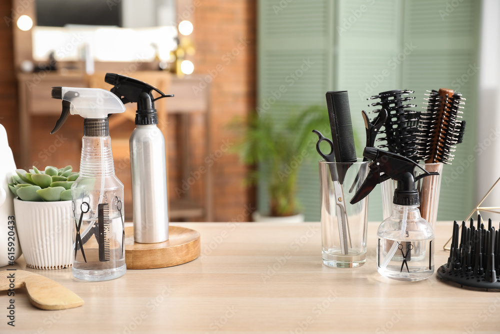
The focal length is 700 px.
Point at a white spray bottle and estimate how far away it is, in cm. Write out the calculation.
Position in the image: (95, 186)
Edge pixels: (88, 88), (103, 279)
Span in pixels = sqrt((103 - 88)^2 + (279 - 88)^2) = 192 px
Real span: about 22.8 cm
Depth = focal length * real span / span in pixels = 700 * 22.8 / 192 = 83.1 cm
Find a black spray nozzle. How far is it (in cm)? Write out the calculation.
Position in the image: (393, 172)
Edge pixels: (369, 169), (438, 174)
Span in pixels = sqrt((438 - 369)^2 + (174 - 169)^2) = 69 px
Real span: about 8.1 cm
Depth = focal length * real span / span in pixels = 700 * 8.1 / 69 = 82.2 cm
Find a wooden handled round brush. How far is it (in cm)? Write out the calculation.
Position in the image: (439, 142)
Edge pixels: (426, 219), (447, 89)
Span in pixels = sqrt((447 - 426)^2 + (219 - 89)^2) = 132 px
Real span: about 16.4 cm
Depth = focal length * real span / span in pixels = 700 * 16.4 / 132 = 87.0 cm
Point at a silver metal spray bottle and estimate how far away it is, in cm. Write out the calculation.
Position in the image: (145, 160)
Edge pixels: (136, 79), (155, 241)
Span in pixels = sqrt((155 - 136)^2 + (241 - 79)^2) = 163 px
Real span: about 20.4 cm
Depth = focal length * real span / span in pixels = 700 * 20.4 / 163 = 87.6 cm
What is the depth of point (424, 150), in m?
0.879
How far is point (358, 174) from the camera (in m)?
0.862
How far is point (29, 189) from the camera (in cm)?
86.5
